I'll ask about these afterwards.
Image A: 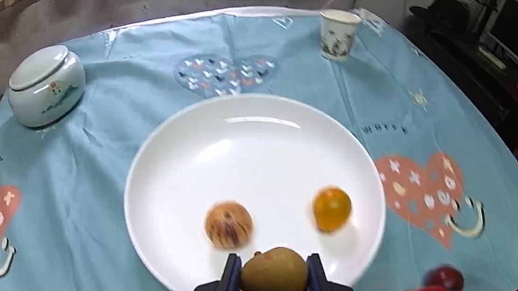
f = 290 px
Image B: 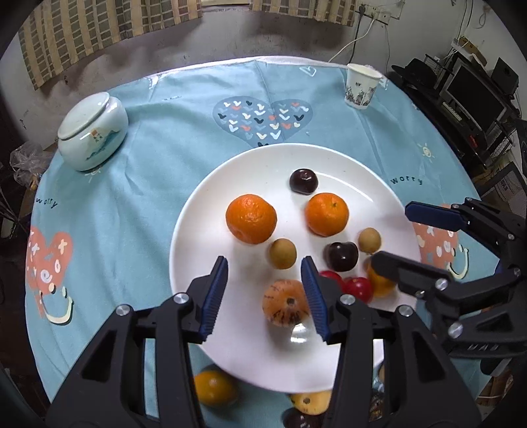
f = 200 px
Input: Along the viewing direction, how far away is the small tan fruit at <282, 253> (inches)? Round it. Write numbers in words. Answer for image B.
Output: seven inches
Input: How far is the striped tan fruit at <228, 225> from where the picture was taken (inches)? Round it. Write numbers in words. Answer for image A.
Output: nine inches
